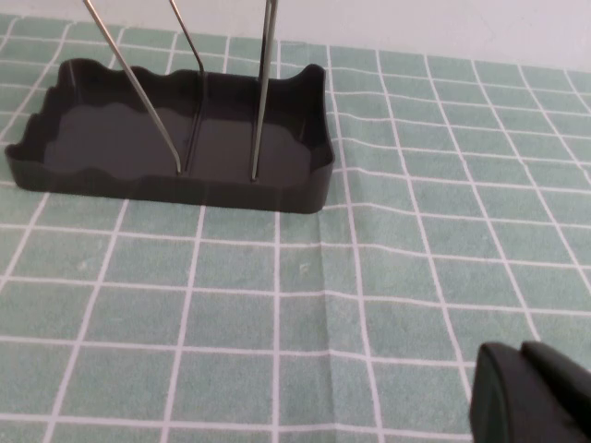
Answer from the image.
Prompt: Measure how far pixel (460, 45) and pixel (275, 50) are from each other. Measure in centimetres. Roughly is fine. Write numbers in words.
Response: Eighteen centimetres

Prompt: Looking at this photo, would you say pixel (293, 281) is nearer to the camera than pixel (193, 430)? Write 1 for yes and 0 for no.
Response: 0

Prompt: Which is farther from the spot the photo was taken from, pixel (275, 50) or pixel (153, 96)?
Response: Pixel (275, 50)

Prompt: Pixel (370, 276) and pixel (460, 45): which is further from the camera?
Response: Pixel (460, 45)

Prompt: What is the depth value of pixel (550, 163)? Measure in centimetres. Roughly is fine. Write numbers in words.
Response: Forty-five centimetres

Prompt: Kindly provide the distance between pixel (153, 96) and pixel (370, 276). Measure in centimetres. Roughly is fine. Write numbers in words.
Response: Twenty-four centimetres

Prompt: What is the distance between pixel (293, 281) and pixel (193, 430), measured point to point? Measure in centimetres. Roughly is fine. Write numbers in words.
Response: Ten centimetres

